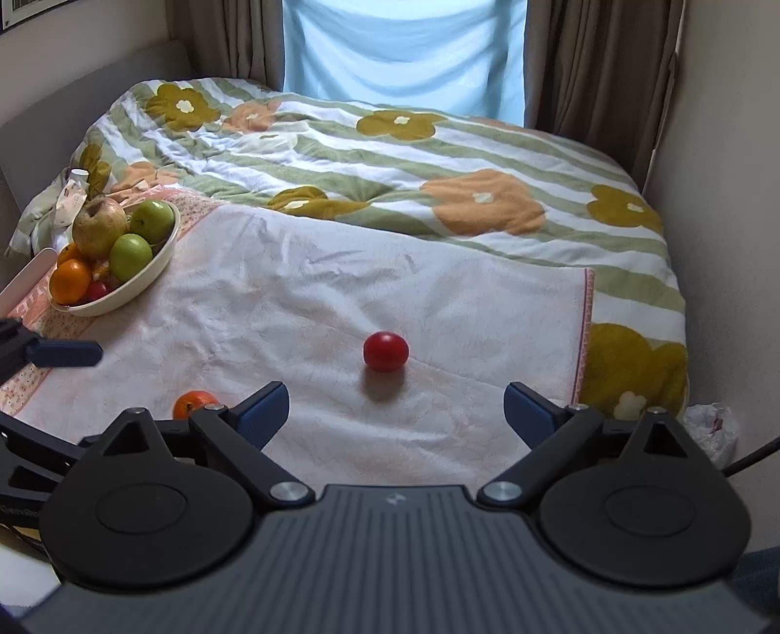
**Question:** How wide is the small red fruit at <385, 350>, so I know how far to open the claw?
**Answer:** Roughly 33 mm.

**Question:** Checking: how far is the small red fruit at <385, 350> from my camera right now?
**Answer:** That's 259 mm.

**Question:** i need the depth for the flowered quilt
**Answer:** 778 mm, roughly.

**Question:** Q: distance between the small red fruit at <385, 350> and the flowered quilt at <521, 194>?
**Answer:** approx 662 mm

